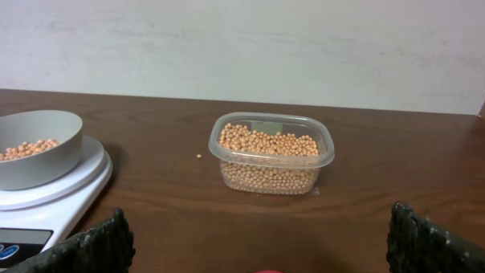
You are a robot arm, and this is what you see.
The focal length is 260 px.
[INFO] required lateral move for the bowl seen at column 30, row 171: Left
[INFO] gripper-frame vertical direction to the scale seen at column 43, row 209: Down
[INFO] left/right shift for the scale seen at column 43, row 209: Left: 22.9 cm
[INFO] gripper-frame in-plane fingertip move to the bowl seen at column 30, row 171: Left: 22.8 cm / down: 6.4 cm
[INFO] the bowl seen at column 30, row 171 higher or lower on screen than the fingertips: Higher
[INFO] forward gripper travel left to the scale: 15.1 cm
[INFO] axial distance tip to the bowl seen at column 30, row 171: 15.3 cm
